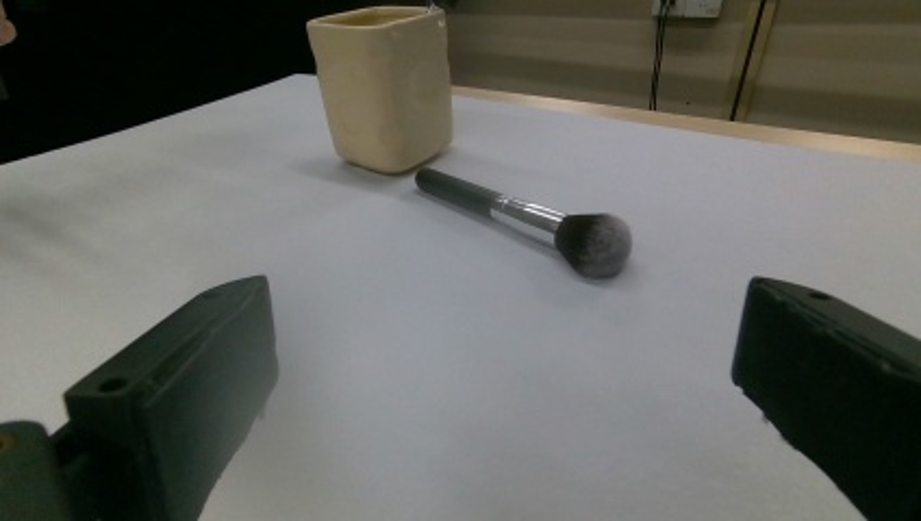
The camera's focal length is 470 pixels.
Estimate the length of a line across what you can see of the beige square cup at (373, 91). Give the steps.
True span ≈ 9.5 cm
Opposite edges: (324, 102), (447, 77)
Span in the image = √((447 − 324)² + (102 − 77)²) = 126 px
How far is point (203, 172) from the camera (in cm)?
40.6
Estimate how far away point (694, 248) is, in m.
0.263
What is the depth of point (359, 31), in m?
0.305
